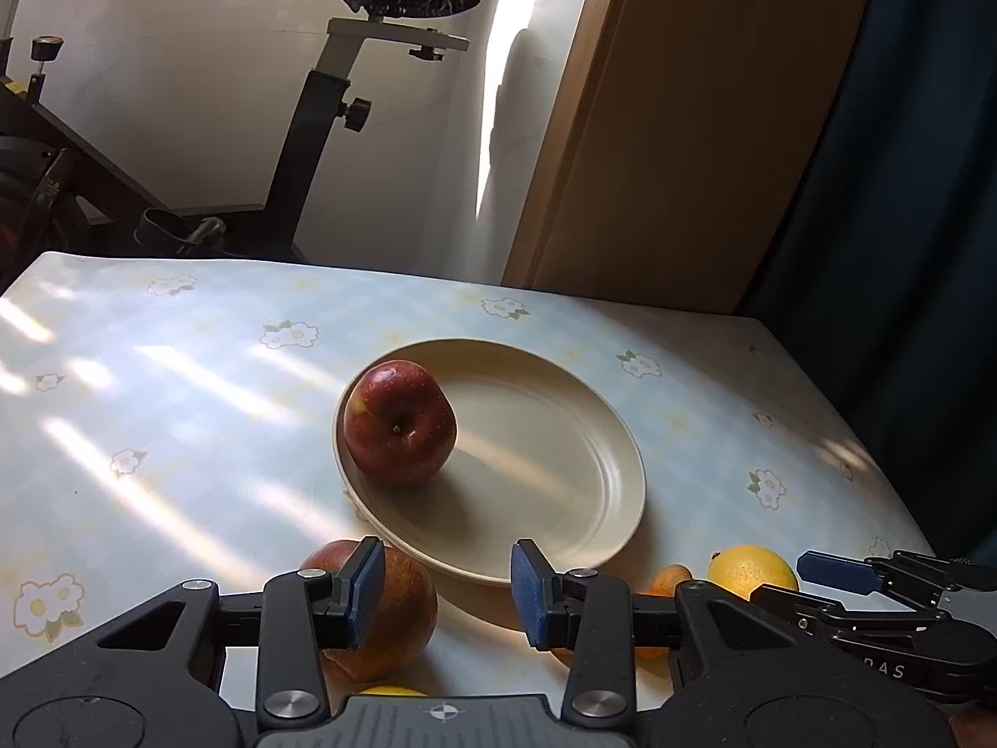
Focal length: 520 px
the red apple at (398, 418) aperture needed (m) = 0.058
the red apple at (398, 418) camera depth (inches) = 10.4
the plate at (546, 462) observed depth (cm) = 33.4
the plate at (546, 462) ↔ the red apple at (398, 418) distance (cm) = 11.6
